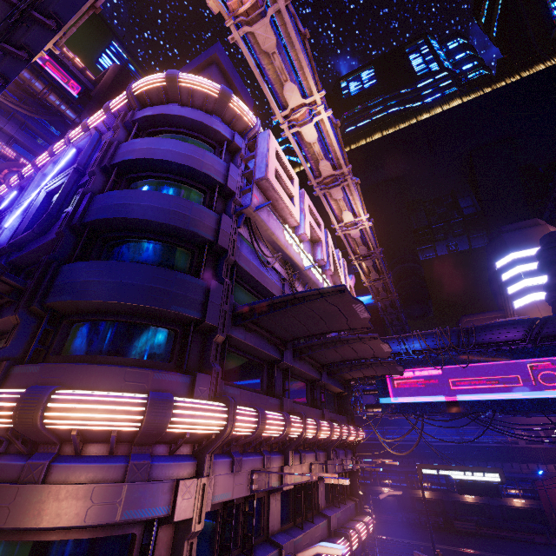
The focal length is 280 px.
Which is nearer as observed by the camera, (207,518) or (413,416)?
(207,518)

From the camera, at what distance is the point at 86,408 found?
579cm

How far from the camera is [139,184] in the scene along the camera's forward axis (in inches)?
434

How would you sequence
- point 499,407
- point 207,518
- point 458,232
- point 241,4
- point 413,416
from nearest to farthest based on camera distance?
point 207,518 < point 241,4 < point 499,407 < point 413,416 < point 458,232

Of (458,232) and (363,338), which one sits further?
(458,232)

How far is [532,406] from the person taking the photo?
19.9m

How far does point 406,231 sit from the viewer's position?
76938mm

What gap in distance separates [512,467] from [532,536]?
641 cm

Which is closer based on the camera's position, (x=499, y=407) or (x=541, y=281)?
(x=499, y=407)

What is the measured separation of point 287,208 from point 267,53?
23.8 ft

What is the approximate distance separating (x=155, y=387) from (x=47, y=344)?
3458 mm

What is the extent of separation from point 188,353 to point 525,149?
9332 centimetres

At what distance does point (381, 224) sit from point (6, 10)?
8104 centimetres

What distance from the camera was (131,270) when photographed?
8.16m

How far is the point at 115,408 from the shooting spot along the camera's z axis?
19.5ft

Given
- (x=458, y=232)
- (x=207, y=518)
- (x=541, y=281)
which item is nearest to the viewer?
(x=207, y=518)

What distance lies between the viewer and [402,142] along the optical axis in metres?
73.4

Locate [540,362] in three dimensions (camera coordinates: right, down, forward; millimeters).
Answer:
(19024, 6132, 20125)

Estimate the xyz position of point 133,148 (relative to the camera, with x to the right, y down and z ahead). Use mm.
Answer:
(-5732, -5146, 11016)

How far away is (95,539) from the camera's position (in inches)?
233

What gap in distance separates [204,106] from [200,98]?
15.7 inches

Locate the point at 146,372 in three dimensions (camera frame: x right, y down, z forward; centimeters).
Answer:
(-336, 241, 709)

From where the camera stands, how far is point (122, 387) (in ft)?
22.0
